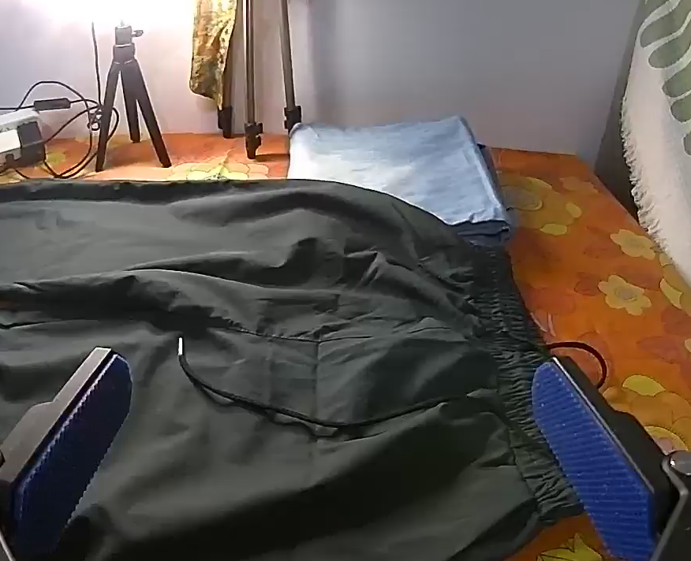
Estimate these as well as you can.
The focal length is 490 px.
<question>Which is further into the scene, the folded pale blue cloth at <397, 171> or the black drawstring at <263, 407>?</question>
<answer>My answer is the folded pale blue cloth.</answer>
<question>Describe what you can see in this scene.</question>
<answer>A dark pair of pants with an elastic waistband and a drawstring is spread over an orange floral surface, between two blue-padded gripper jaws. Behind it are a folded light blue cloth, a small black tripod and some cables near a bright light. A pale wall is in the background, and a white fringed fabric with a green pattern hangs at the right.</answer>
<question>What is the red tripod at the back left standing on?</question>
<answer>The tripod is black, and it stands on the floral-patterned surface.</answer>
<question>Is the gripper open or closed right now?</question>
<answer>It's open.</answer>
<question>Tell me the distance between the camera and the elastic waistband at <515, 376>. Roughly is fine.</question>
<answer>I'd say 0.36 m.</answer>
